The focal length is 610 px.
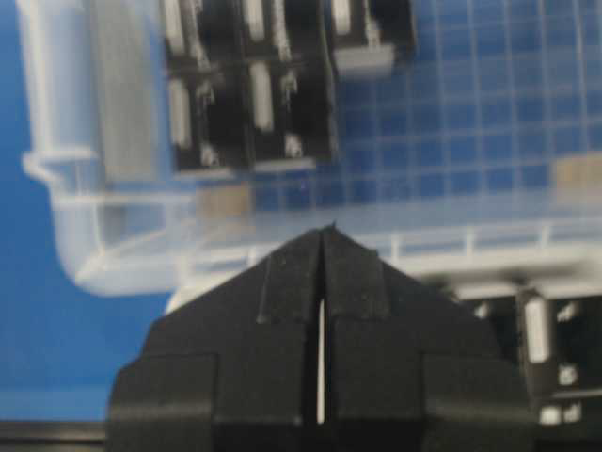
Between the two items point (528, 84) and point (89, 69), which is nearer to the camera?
point (89, 69)

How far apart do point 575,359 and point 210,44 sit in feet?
0.92

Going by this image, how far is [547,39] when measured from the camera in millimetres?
391

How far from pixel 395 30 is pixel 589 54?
13.6 cm

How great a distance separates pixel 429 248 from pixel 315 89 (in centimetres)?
13.9

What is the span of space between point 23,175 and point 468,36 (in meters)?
0.32

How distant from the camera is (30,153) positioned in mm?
424

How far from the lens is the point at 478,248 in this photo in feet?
0.84

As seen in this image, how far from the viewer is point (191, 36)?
359mm

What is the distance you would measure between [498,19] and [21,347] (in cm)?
39.7

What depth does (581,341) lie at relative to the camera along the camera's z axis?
35.4 cm

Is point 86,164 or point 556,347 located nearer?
point 86,164

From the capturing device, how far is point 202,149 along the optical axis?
0.36 meters

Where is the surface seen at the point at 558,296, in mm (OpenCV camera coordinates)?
(152, 36, 356)

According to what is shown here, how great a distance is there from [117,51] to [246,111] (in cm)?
7.9

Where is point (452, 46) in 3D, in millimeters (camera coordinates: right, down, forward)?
(101, -122, 396)

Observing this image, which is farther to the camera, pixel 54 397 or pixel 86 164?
pixel 54 397

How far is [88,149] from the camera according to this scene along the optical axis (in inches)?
10.93

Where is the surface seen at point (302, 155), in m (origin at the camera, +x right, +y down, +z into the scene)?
(0.003, -0.046, 0.358)

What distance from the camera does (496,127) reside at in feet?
1.30

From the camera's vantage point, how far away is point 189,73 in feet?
1.18
